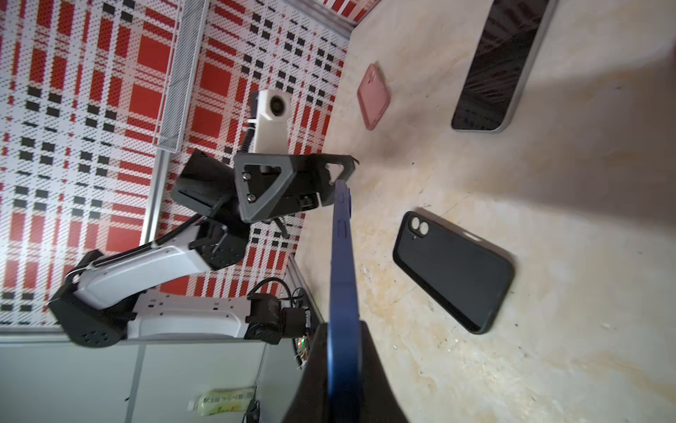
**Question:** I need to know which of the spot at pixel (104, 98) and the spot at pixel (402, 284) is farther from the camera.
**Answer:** the spot at pixel (104, 98)

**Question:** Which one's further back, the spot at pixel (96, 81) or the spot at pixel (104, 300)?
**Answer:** the spot at pixel (96, 81)

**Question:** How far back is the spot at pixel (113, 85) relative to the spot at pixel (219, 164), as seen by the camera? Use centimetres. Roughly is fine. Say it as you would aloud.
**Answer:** twenty-seven centimetres

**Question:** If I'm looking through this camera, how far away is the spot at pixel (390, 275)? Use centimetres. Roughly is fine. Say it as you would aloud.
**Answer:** thirty-five centimetres

